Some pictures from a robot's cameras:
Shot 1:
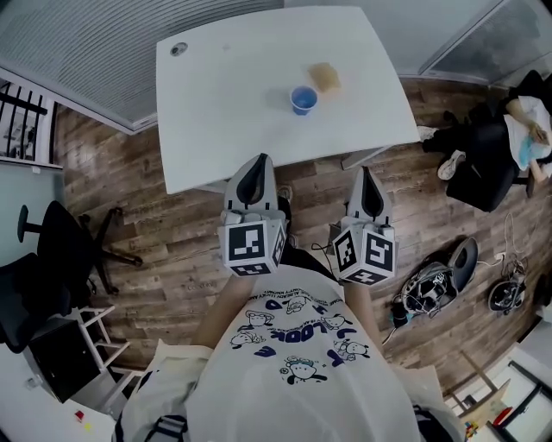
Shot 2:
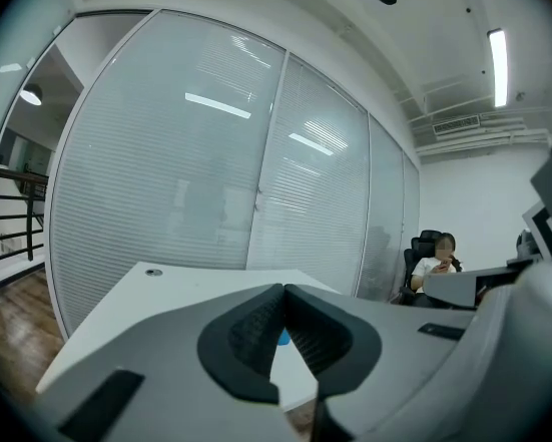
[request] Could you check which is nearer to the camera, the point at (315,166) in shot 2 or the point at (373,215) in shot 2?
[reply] Pretty sure it's the point at (315,166) in shot 2.
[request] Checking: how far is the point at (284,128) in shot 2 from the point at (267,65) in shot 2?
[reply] Best guess: 48.2 cm.
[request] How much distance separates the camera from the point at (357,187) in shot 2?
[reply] Roughly 114.7 cm.
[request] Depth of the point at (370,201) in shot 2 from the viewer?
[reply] It's roughly 122.8 cm from the lens.
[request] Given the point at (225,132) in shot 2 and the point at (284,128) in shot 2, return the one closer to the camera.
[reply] The point at (225,132) in shot 2 is closer.
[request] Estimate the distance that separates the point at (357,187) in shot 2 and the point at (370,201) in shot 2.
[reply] That's roughly 21.8 cm.
